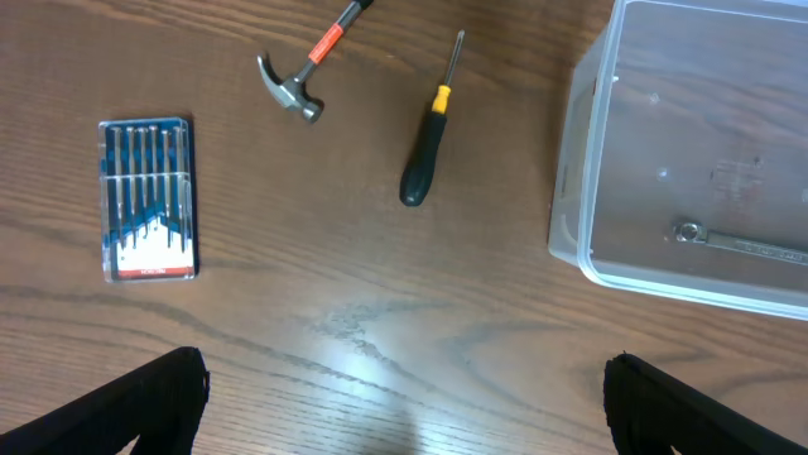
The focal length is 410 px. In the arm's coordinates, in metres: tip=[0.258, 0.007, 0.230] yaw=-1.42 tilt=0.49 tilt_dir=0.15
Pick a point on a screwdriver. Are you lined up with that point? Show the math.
Screwdriver: pixel (419, 172)
Where the gripper would land: (406, 278)
Gap right in the picture ≈ 0.010 m
Gap up in the picture ≈ 0.084 m
Picture right, in the arm's axes = (cos(yaw), sin(yaw)) = (cos(-1.42), sin(-1.42)) = (0.150, -0.989)
Picture up, in the arm's axes = (-sin(yaw), cos(yaw)) = (0.989, 0.150)
Move = gap right × picture right + gap up × picture up = 0.010 × (0.150, -0.989) + 0.084 × (0.989, 0.150) = (0.085, 0.003) m
Target = tip + move = (0.258, 0.007) + (0.085, 0.003) = (0.343, 0.010) m
Distance to move = √(0.085² + 0.003²) = 0.085 m
Lined up (within 0.02 m)? 0.085 ≥ 0.02, so no
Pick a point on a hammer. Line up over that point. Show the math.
Hammer: pixel (287, 90)
Where the gripper would land: (406, 278)
Gap right in the picture ≈ -0.099 m
Gap up in the picture ≈ 0.152 m
Picture right, in the arm's axes = (cos(yaw), sin(yaw)) = (cos(-1.42), sin(-1.42)) = (0.150, -0.989)
Picture up, in the arm's axes = (-sin(yaw), cos(yaw)) = (0.989, 0.150)
Move = gap right × picture right + gap up × picture up = -0.099 × (0.150, -0.989) + 0.152 × (0.989, 0.150) = (0.135, 0.121) m
Target = tip + move = (0.258, 0.007) + (0.135, 0.121) = (0.393, 0.128) m
Distance to move = √(0.135² + 0.121²) = 0.181 m
Already lined up (within 0.02 m)? 0.181 ≥ 0.02, so no
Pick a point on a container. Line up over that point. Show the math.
Container: pixel (686, 140)
Where the gripper would land: (406, 278)
Gap right in the picture ≈ 0.228 m
Gap up in the picture ≈ 0.115 m
Picture right, in the arm's axes = (cos(yaw), sin(yaw)) = (cos(-1.42), sin(-1.42)) = (0.150, -0.989)
Picture up, in the arm's axes = (-sin(yaw), cos(yaw)) = (0.989, 0.150)
Move = gap right × picture right + gap up × picture up = 0.228 × (0.150, -0.989) + 0.115 × (0.989, 0.150) = (0.148, -0.208) m
Target = tip + move = (0.258, 0.007) + (0.148, -0.208) = (0.406, -0.201) m
Distance to move = √(0.148² + (-0.208)²) = 0.255 m
Already lined up (within 0.02 m)? 0.255 ≥ 0.02, so no
